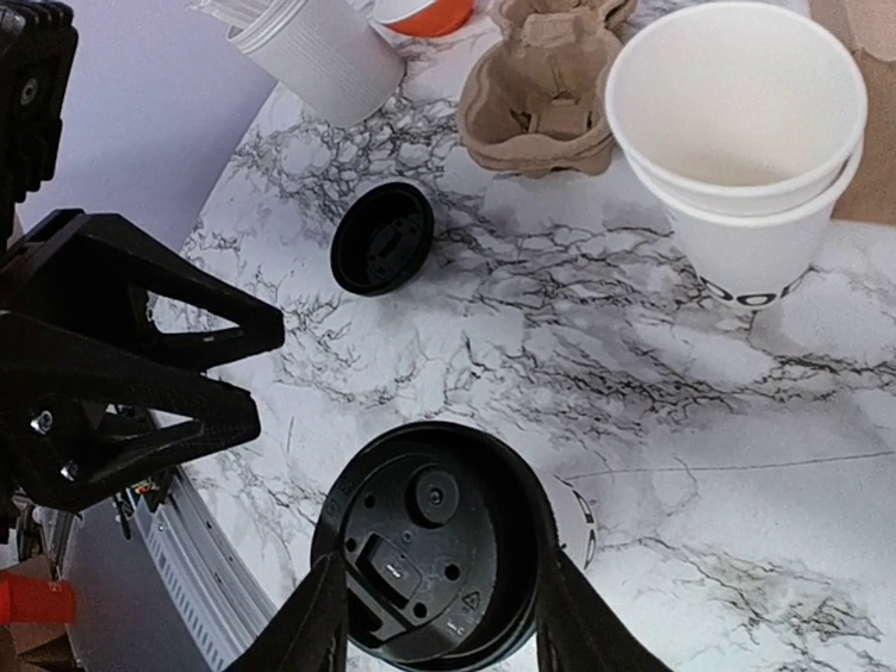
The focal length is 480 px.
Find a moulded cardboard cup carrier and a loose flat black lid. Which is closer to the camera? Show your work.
Moulded cardboard cup carrier: pixel (541, 84), depth ≈ 29.2 cm
Loose flat black lid: pixel (382, 240), depth ≈ 36.3 cm
Compare the depths: 29.2 < 36.3
Answer: moulded cardboard cup carrier
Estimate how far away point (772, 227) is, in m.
0.12
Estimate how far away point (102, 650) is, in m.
0.48
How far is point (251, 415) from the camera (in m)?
0.12
